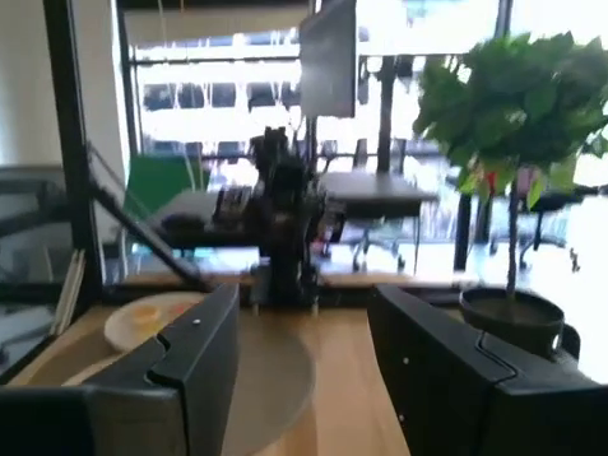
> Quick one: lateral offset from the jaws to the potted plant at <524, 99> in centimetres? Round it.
Maybe 24 centimeters to the right.
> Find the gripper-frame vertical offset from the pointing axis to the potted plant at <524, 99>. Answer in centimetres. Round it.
Target offset 3 centimeters up.
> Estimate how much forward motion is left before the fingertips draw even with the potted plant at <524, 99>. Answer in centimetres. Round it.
Roughly 34 centimeters.
